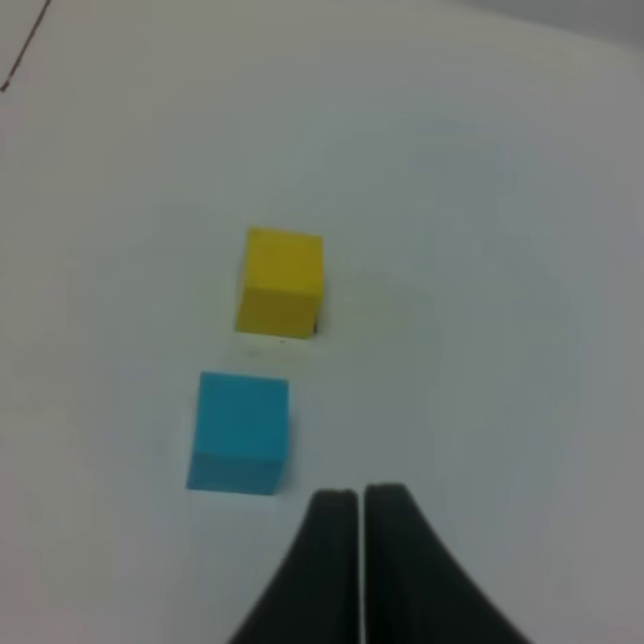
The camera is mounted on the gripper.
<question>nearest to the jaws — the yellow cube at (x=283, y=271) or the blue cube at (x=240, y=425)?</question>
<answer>blue cube</answer>
